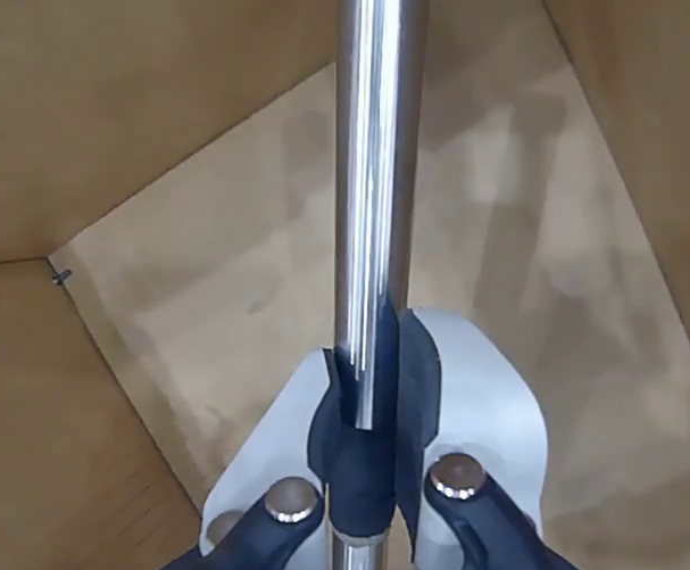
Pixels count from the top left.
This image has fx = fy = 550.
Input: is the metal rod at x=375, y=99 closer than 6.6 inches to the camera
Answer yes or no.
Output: Yes
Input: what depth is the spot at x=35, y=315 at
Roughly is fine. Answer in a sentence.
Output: That's 9 inches.
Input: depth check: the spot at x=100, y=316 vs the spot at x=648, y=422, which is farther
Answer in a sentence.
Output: The spot at x=100, y=316 is deeper.
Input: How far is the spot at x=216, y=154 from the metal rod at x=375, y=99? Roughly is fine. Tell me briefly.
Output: Looks like 5 inches.
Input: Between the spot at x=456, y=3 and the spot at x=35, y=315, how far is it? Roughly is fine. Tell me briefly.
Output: Best guess: 8 inches.
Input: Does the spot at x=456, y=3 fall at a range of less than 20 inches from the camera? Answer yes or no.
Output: Yes
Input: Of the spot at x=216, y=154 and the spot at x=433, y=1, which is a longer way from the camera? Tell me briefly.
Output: The spot at x=216, y=154.
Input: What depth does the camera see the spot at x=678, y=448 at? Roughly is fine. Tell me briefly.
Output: Somewhere near 7 inches.
